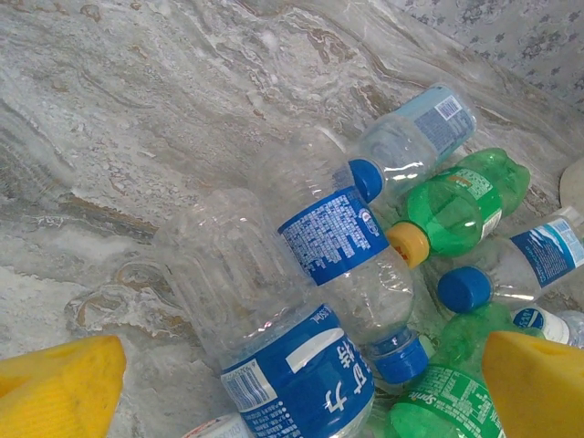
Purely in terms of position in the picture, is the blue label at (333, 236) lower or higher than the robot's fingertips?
higher

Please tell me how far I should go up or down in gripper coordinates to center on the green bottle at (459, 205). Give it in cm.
down: 2.5 cm

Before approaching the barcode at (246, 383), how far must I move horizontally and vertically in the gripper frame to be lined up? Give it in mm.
left: 23 mm and down: 57 mm

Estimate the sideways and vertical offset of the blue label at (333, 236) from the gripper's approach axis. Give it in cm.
right: 1.8 cm and down: 2.1 cm

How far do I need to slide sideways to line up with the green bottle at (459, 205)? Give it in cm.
right: 10.9 cm

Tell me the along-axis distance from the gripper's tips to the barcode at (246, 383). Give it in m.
0.038 m

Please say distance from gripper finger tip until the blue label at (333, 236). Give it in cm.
10.8 cm

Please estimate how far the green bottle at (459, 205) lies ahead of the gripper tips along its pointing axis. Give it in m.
0.157 m

